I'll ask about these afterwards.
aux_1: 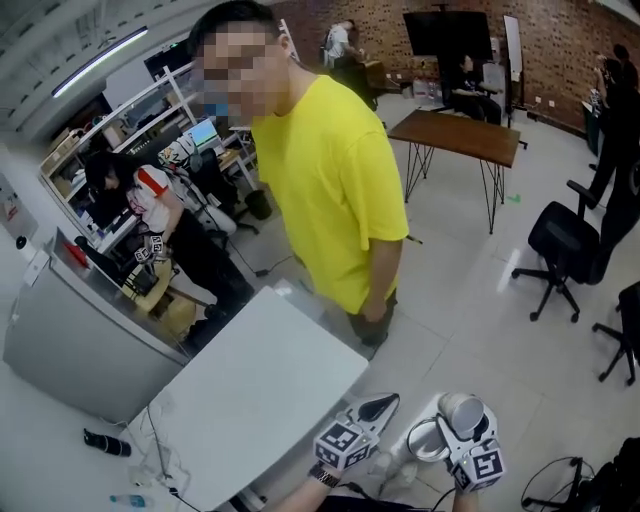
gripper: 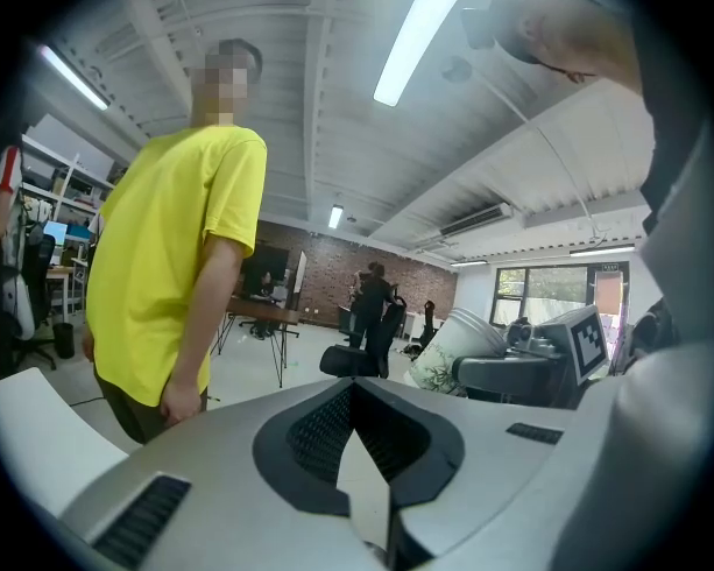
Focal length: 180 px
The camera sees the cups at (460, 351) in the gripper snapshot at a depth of 0.14 meters.
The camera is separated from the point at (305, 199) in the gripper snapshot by 3.44 meters.
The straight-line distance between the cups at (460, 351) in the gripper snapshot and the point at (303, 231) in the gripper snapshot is 4.77 meters.
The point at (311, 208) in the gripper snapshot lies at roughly 3.69 meters from the camera.
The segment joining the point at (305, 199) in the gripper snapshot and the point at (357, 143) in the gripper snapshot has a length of 1.92 meters.
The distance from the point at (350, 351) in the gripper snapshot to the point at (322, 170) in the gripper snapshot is 2.73 meters.
